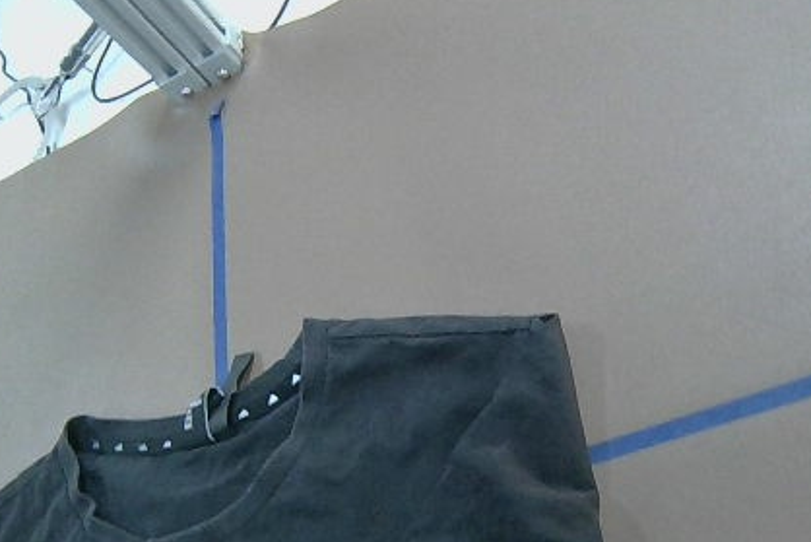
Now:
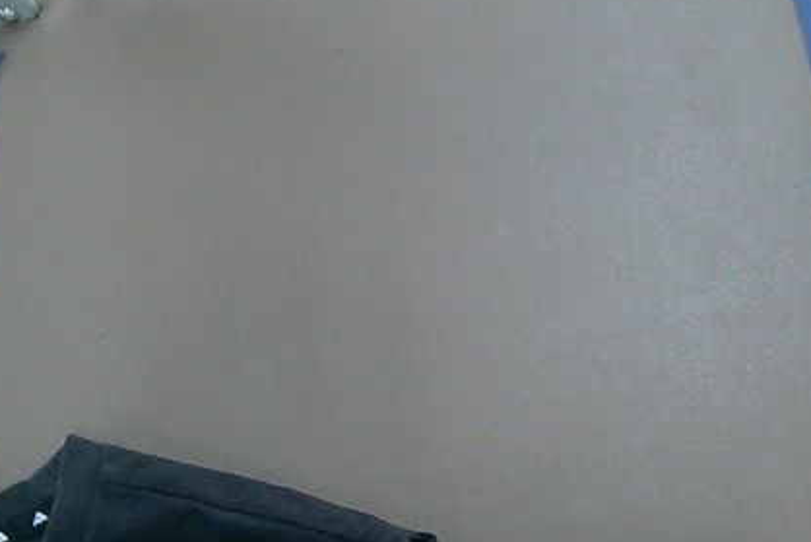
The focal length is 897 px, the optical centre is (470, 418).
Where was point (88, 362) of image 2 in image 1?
[310, 276]
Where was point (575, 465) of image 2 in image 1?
[649, 248]
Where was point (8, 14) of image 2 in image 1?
[223, 73]
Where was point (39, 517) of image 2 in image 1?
[295, 378]
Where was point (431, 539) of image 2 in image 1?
[554, 315]
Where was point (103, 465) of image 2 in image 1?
[329, 329]
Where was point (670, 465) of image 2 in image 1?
[719, 229]
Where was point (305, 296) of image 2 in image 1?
[444, 193]
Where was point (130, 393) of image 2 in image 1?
[340, 287]
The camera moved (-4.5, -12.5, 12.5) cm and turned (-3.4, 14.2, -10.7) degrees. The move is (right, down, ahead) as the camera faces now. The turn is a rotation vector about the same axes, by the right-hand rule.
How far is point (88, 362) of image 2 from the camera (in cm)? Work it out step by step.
In image 1: (310, 276)
Lens distortion: small
Without the rotation = (310, 276) rotated by (3.4, -14.2, 10.7) degrees = (101, 156)
Disparity in y = 156 - 362 = -206 px
Pixels from centre = 156 - 418 = -262 px
Depth = (focal length × move down - pixels from centre × move ahead) / disparity = (897 × (-12.5) - (-262) × 12.5) / (-206) = (-11212.5 - (-3275)) / (-206) = -7937.5 / (-206) = 38.5 cm
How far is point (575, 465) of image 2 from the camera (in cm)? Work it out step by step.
In image 1: (649, 248)
Lens distortion: small
Without the rotation = (649, 248) rotated by (3.4, -14.2, 10.7) degrees = (459, 212)
Disparity in y = 212 - 465 = -253 px
Pixels from centre = 212 - 418 = -206 px
Depth = (focal length × move down - pixels from centre × move ahead) / disparity = (897 × (-12.5) - (-206) × 12.5) / (-253) = (-11212.5 - (-2575)) / (-253) = -8637.5 / (-253) = 34.1 cm
